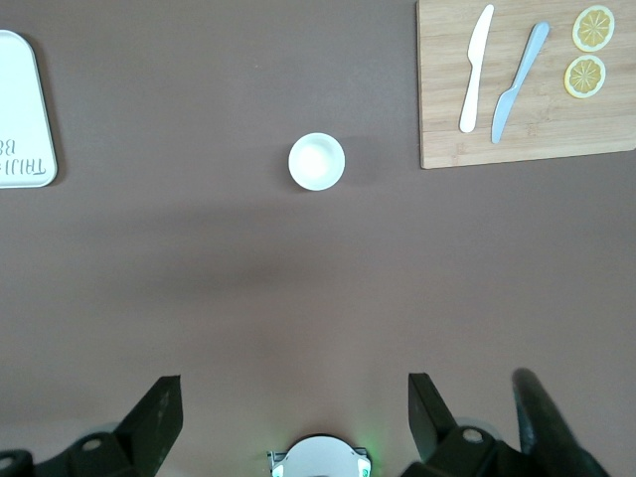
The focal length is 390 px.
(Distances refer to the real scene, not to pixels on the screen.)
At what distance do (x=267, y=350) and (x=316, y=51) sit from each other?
0.49 meters

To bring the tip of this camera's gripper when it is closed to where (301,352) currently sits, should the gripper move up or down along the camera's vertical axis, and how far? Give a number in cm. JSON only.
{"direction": "down", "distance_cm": 13.7}

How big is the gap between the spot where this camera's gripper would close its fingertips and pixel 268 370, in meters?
0.55

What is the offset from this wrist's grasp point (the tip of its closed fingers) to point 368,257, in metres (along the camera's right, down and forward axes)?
(0.090, -0.030, 0.473)

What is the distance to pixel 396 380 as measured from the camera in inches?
27.24

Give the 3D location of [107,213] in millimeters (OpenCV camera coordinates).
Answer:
(-340, -43, 613)

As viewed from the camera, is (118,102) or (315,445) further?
(315,445)

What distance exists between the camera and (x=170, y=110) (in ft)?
1.89

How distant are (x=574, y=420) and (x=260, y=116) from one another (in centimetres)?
79.1

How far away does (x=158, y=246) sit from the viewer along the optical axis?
62.7 cm

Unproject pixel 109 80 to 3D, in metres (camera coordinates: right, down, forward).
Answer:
(-0.312, -0.236, 0.565)

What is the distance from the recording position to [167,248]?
2.060 feet

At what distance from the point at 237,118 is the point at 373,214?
257 millimetres

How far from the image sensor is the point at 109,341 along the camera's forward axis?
66.6 centimetres

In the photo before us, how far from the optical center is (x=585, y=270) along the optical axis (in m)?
0.65

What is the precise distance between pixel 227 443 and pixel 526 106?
77.2cm

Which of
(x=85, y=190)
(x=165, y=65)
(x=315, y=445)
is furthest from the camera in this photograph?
(x=315, y=445)

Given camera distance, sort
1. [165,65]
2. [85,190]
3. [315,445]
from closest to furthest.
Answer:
[165,65] → [85,190] → [315,445]

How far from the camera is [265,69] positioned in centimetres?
56.5

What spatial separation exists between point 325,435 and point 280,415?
9.4 centimetres

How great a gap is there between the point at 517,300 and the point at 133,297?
65.5 centimetres

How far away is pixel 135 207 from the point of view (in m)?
0.61

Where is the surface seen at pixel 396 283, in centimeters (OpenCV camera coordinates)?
(12.7, 7.3, 64.8)

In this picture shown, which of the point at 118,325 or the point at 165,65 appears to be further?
the point at 118,325

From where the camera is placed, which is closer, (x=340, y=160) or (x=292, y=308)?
(x=340, y=160)

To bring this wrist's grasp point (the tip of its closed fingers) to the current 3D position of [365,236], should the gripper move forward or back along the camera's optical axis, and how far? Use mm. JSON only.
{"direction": "forward", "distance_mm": 464}

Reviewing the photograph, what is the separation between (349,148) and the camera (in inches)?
23.41
